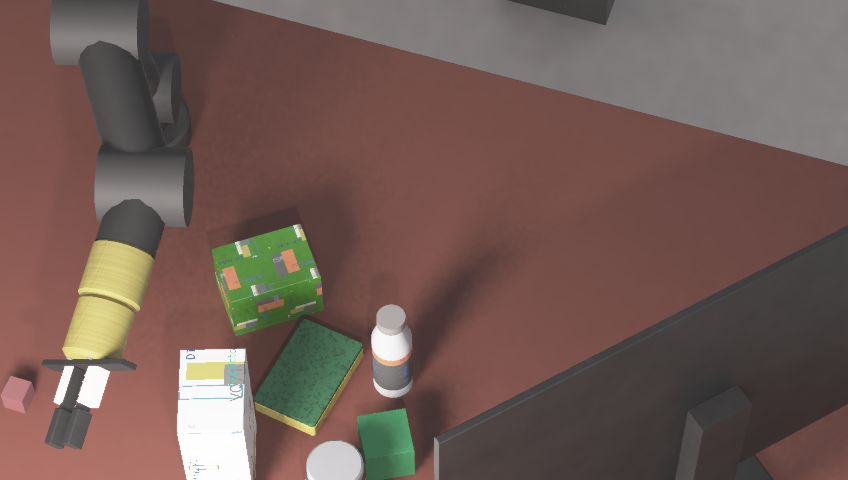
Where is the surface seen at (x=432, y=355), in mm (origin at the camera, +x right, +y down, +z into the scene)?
(9, 126, 2413)

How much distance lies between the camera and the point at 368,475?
2316mm

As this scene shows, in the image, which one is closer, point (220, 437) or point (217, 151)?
point (220, 437)

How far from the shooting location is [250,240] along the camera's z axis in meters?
2.414

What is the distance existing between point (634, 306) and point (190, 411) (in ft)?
1.759

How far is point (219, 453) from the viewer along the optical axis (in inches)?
87.47

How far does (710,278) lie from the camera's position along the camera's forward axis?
8.089 ft

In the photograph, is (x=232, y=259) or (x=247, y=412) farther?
(x=232, y=259)

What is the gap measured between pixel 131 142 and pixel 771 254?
2.446ft

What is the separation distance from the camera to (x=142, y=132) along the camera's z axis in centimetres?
220.0

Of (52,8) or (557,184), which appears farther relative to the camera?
(557,184)

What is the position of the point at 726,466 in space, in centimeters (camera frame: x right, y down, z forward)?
(29.2, 21.9, 214.0)

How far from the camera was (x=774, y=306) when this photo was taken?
1.981 metres

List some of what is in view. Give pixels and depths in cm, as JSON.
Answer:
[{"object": "block", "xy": [18, 394], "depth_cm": 236.0}, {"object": "bottle", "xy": [392, 352], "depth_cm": 230.7}]

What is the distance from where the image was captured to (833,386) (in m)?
2.206

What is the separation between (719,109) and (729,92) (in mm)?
39

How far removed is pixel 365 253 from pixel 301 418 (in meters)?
0.235

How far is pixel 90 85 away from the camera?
7.292ft
